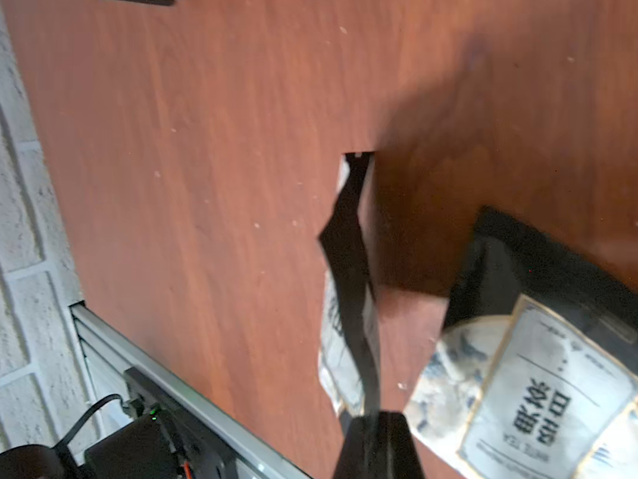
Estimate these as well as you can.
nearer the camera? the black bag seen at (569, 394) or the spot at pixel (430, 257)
The black bag seen at (569, 394)

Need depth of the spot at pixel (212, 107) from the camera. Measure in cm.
21.6 cm

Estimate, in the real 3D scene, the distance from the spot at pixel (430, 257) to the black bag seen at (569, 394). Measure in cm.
5.6 cm

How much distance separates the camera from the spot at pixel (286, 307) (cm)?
21.5 cm

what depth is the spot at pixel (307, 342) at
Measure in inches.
8.2 in

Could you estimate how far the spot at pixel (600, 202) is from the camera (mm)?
91 mm

